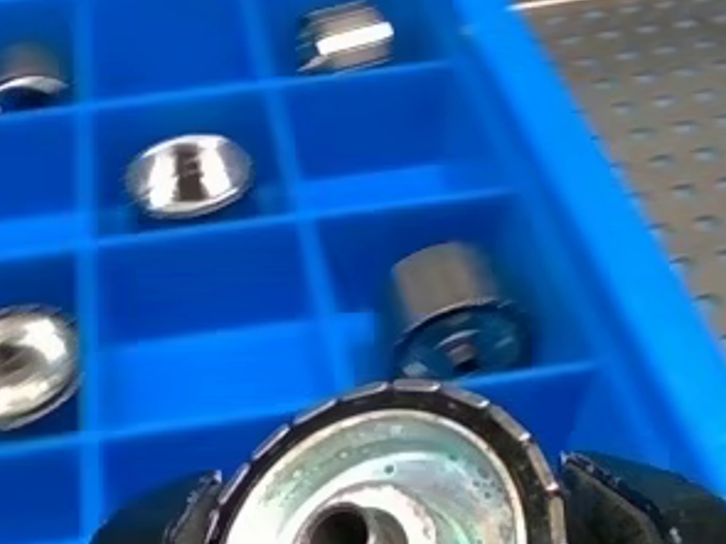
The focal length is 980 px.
camera range to the point at column 220, row 114 (m): 0.231
the point at column 717, row 183 distance to camera (m): 0.326
depth margin the point at column 163, row 308 over the point at column 458, row 523 (m): 0.127
Distance (the point at column 724, row 220, the point at column 717, row 183) (m): 0.021
the point at column 99, row 112 vs the point at column 710, row 247 nearer: point at column 99, row 112
the point at column 724, row 220 range from camera (m): 0.309
